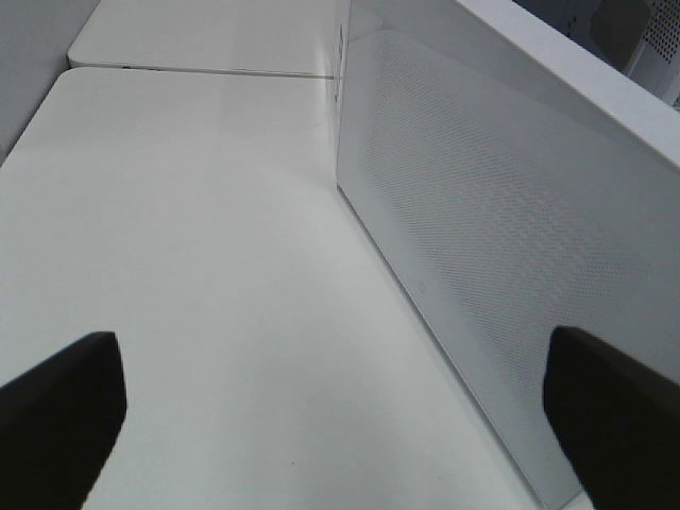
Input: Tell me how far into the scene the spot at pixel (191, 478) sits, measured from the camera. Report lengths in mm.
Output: 355
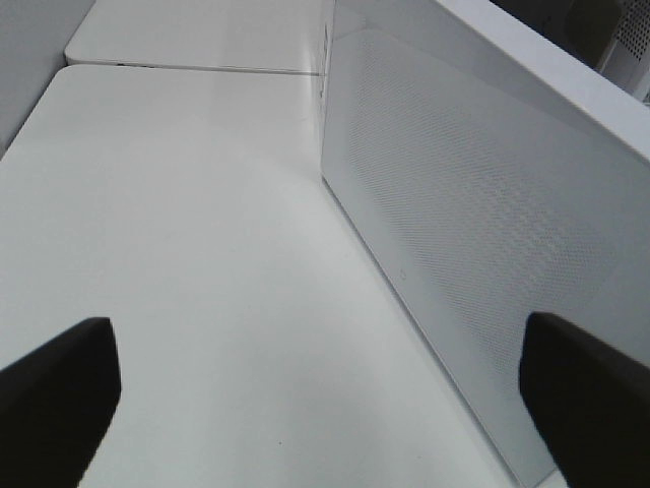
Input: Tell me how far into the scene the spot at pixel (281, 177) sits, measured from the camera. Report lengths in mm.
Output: 553
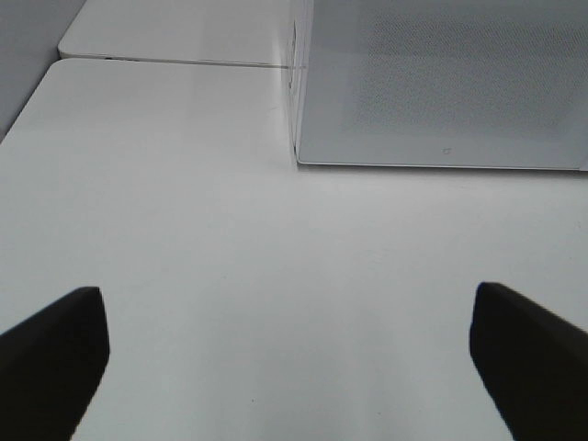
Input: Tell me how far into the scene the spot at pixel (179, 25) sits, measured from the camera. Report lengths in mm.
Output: 755
